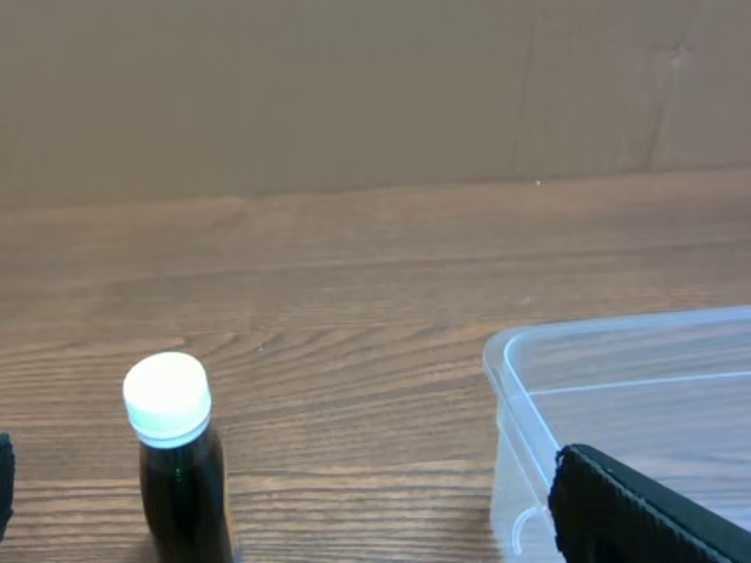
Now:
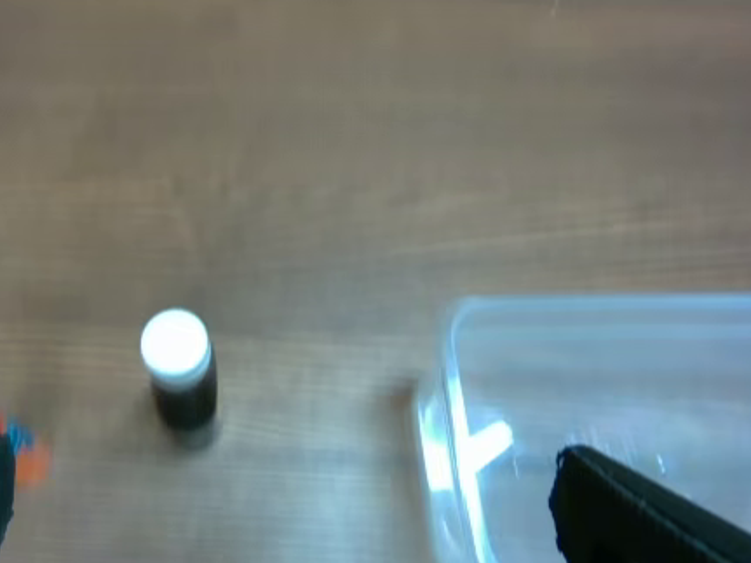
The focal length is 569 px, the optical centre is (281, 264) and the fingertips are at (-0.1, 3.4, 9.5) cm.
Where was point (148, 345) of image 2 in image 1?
[134, 389]
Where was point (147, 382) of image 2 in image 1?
[143, 526]
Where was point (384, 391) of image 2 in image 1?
[449, 524]
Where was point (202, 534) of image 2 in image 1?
out of view
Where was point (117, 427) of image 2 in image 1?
out of view
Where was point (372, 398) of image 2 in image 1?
[436, 532]
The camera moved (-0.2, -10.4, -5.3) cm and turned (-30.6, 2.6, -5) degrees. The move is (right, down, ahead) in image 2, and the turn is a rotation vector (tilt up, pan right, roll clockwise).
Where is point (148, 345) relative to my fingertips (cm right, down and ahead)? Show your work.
Same point in image 1: (134, 389)
Lens distortion: small
With the camera's turn undone = (134, 389) rotated by (30.6, -2.6, 5) degrees = (103, 61)
Disparity in y = 61 - 345 = -284 px
Pixels from centre = 61 - 264 = -203 px
Depth = (focal length × move down - pixels from centre × move ahead) / disparity = (569 × (-10.4) - (-203) × (-5.3)) / (-284) = (-5917.6 - 1075.9) / (-284) = -6993.5 / (-284) = 24.6 cm
Right of the camera = (x - centre x) × depth / focal length = (148 - 281) × 24.6 / 569 = -5.8 cm
Down from the camera = (y - centre y) × depth / focal length = (345 - 264) × 24.6 / 569 = 3.5 cm
Offset = (right, down, depth) - fingertips = (-5.8, 3.5, 24.6) - (-0.1, 3.4, 9.5) = (-5.7, 0.1, 15.1) cm
Between the fingers? no
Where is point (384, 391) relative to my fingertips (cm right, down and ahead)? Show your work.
Same point in image 1: (449, 524)
Lens distortion: small
With the camera's turn undone = (449, 524) rotated by (30.6, -2.6, 5) degrees = (399, 214)
Disparity in y = 214 - 391 = -177 px
Pixels from centre = 214 - 264 = -50 px
Depth = (focal length × move down - pixels from centre × move ahead) / disparity = (569 × (-10.4) - (-50) × (-5.3)) / (-177) = (-5917.6 - 265) / (-177) = -6182.6 / (-177) = 34.9 cm
Right of the camera = (x - centre x) × depth / focal length = (384 - 281) × 34.9 / 569 = 6.3 cm
Down from the camera = (y - centre y) × depth / focal length = (391 - 264) × 34.9 / 569 = 7.8 cm
Offset = (right, down, depth) - fingertips = (6.3, 7.8, 34.9) - (-0.1, 3.4, 9.5) = (6.4, 4.4, 25.4) cm
Between the fingers? no
